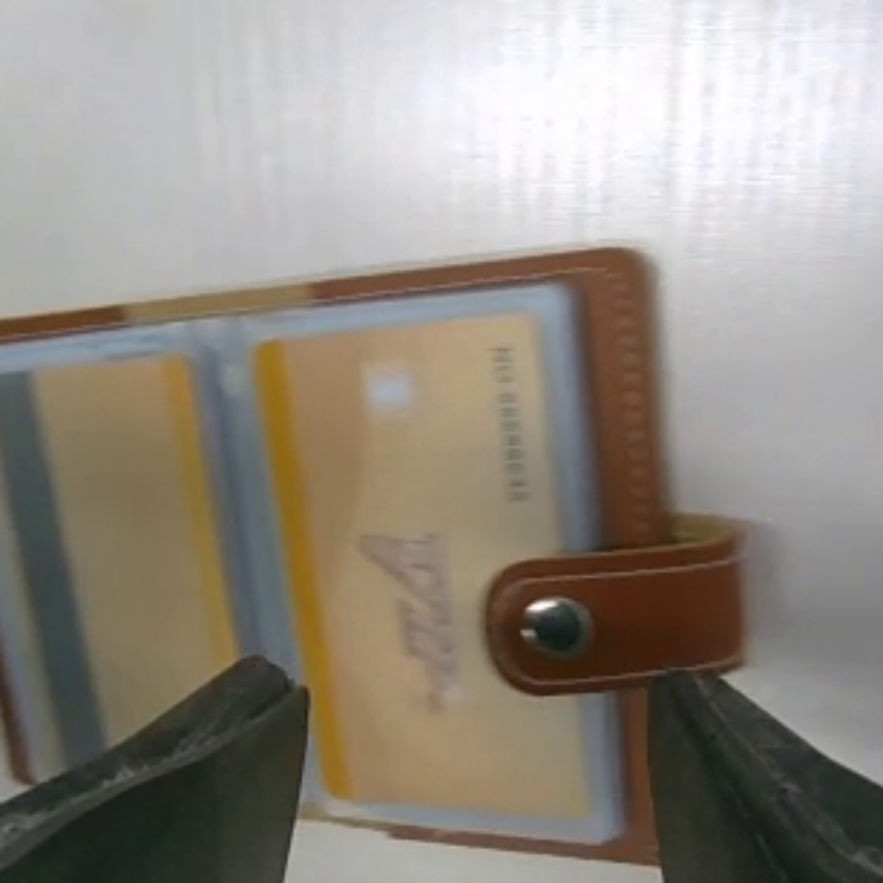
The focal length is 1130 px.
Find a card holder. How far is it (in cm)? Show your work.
Pixel: (378, 481)
Endpoints: (309, 282), (372, 824)
Size in the image = √((372 − 309)² + (824 − 282)²) = 546 px
Real size ≈ 10.4 cm
Depth = focal length × real size / size in the image = 1130 × 10.4 / 546 = 21.5 cm
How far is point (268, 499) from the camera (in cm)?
20.8
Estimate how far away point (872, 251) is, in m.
0.16
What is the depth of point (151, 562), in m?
0.22
